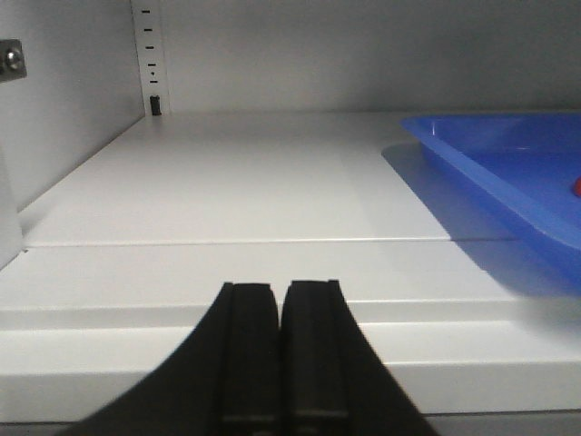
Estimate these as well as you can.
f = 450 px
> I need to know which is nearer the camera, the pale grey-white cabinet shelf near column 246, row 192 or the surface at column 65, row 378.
Weighing the pale grey-white cabinet shelf near column 246, row 192 against the surface at column 65, row 378 for camera distance, the nearer is the surface at column 65, row 378.
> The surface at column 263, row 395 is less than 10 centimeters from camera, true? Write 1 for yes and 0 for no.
1
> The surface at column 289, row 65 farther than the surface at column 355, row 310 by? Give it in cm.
Taking the surface at column 355, row 310 as the reference, the surface at column 289, row 65 is farther away by 36.0 centimeters.
